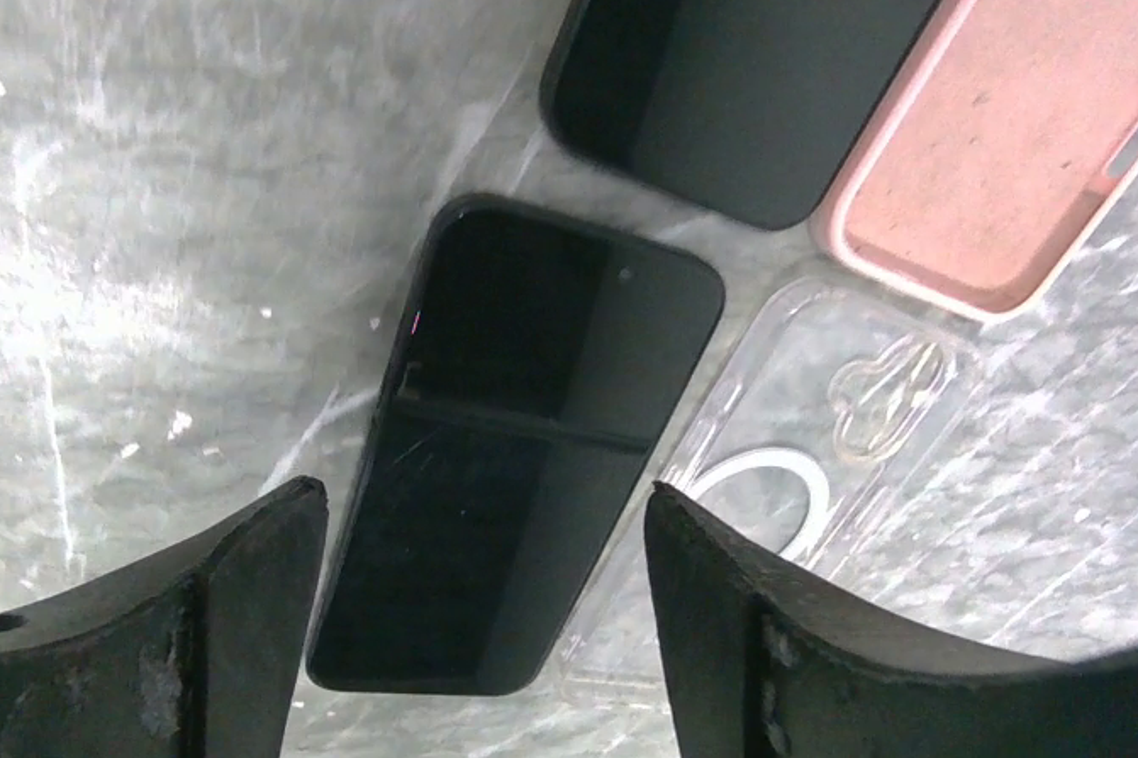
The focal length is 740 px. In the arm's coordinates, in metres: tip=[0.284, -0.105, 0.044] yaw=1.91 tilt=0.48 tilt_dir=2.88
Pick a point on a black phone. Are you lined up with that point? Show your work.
Black phone: pixel (562, 312)
Going straight down, the gripper lands at: (454, 423)
Offset right in the picture ≈ 0.025 m
Offset up in the picture ≈ 0.026 m
Picture right, in the arm's axes = (cos(yaw), sin(yaw)) = (cos(1.91), sin(1.91)) = (-0.333, 0.943)
Picture up, in the arm's axes = (-sin(yaw), cos(yaw)) = (-0.943, -0.333)
Move = offset right · picture right + offset up · picture up = 0.025 · (-0.333, 0.943) + 0.026 · (-0.943, -0.333) = (-0.033, 0.015) m
Target = tip + move = (0.284, -0.105) + (-0.033, 0.015) = (0.251, -0.090) m
Distance to move = √((-0.033)² + 0.015²) = 0.036 m
Lined up (within 0.02 m)? 0.036 ≥ 0.02, so no
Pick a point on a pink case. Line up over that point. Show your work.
Pink case: pixel (977, 189)
Going straight down, the gripper lands at: (454, 423)
Offset right in the picture ≈ 0.133 m
Offset up in the picture ≈ 0.050 m
Picture right, in the arm's axes = (cos(yaw), sin(yaw)) = (cos(1.91), sin(1.91)) = (-0.333, 0.943)
Picture up, in the arm's axes = (-sin(yaw), cos(yaw)) = (-0.943, -0.333)
Move = offset right · picture right + offset up · picture up = 0.133 · (-0.333, 0.943) + 0.050 · (-0.943, -0.333) = (-0.091, 0.109) m
Target = tip + move = (0.284, -0.105) + (-0.091, 0.109) = (0.193, 0.004) m
Distance to move = √((-0.091)² + 0.109²) = 0.142 m
Lined up before moving (within 0.02 m)? 0.142 ≥ 0.02, so no
